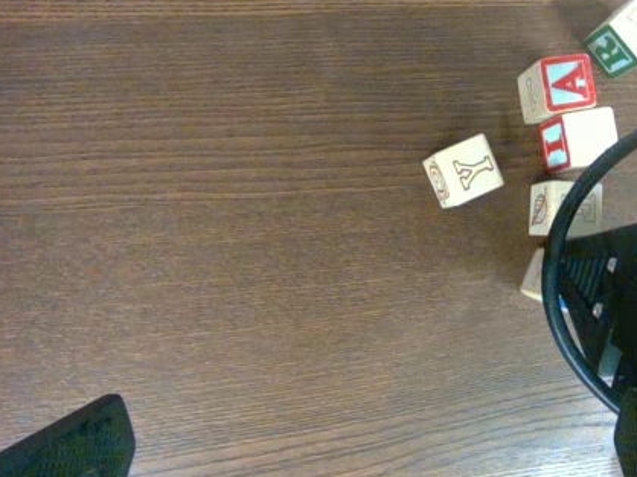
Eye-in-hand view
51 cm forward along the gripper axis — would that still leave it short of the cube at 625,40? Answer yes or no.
no
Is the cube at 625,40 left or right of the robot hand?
right
